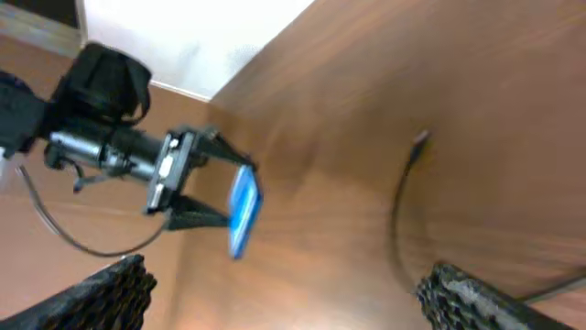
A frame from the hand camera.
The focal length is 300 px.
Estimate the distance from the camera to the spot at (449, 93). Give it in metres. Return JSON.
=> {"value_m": 0.253}
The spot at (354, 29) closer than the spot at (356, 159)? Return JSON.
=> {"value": false}
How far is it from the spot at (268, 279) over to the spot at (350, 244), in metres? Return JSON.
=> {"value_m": 0.171}
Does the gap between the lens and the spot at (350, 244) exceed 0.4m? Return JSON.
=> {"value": false}
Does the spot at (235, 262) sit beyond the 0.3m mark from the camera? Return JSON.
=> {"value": true}
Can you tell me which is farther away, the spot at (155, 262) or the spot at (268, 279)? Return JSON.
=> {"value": "spot at (155, 262)"}
